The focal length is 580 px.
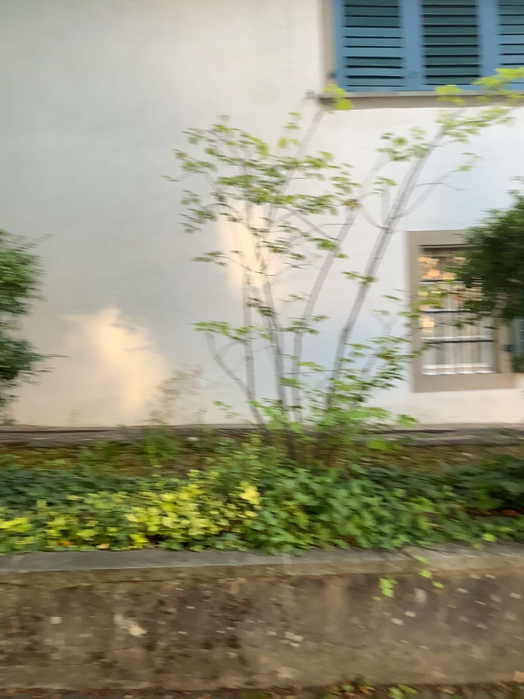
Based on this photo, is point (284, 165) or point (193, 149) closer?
point (284, 165)

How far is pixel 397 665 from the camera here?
2248 mm

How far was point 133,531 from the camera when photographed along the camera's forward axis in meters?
2.36

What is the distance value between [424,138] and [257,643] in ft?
7.89

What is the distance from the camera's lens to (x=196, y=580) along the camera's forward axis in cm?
219

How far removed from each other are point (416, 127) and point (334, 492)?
1952mm

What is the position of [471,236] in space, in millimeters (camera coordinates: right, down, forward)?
(1017, -546, 2828)

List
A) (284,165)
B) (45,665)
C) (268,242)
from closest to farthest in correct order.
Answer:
(45,665), (284,165), (268,242)

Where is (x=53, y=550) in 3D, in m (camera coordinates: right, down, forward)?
(-0.80, 0.77, 2.26)

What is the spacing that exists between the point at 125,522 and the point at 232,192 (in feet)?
5.90

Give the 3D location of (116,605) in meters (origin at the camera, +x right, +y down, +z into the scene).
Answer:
(-0.54, 0.95, 2.17)

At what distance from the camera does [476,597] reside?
7.46 ft

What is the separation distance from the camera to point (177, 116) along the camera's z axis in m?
3.45

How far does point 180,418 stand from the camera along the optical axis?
4.89m

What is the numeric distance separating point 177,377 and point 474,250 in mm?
2793

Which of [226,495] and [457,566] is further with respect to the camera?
[226,495]

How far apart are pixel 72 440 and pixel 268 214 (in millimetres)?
2072

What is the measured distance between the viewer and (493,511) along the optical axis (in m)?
2.54

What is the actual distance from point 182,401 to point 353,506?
8.73 feet

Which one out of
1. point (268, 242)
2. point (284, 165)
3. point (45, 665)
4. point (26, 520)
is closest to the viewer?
point (45, 665)

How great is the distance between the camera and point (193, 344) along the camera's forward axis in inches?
192

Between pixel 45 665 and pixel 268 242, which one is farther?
pixel 268 242

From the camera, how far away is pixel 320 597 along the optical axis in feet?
7.33
